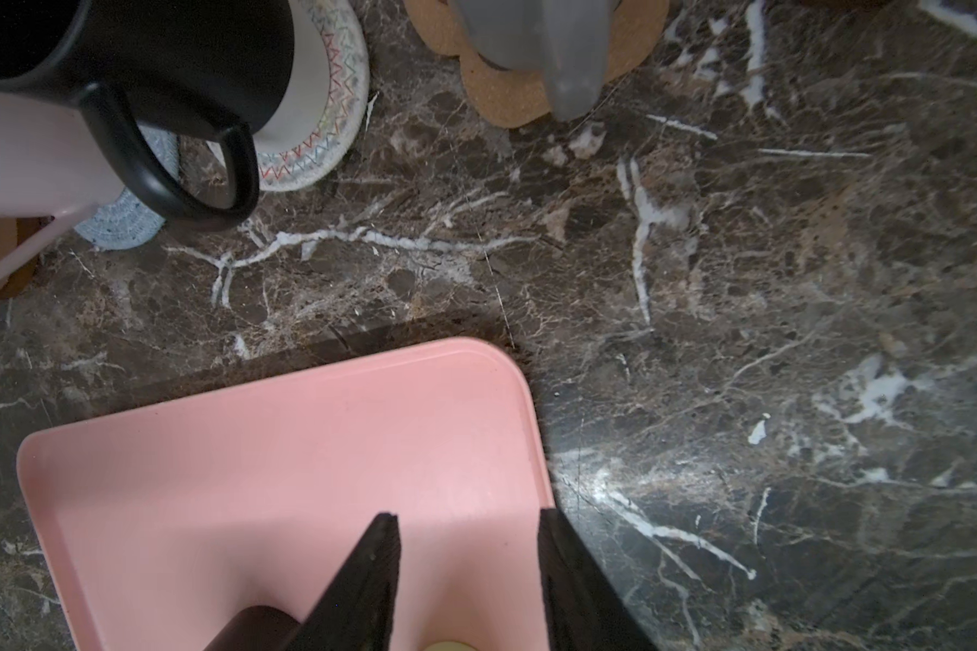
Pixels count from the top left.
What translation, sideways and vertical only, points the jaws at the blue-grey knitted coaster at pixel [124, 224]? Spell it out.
left by twenty-one centimetres; up by four centimetres

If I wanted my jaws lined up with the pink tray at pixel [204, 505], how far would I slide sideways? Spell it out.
left by eighteen centimetres

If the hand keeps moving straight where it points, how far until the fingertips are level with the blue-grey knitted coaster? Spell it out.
seventeen centimetres

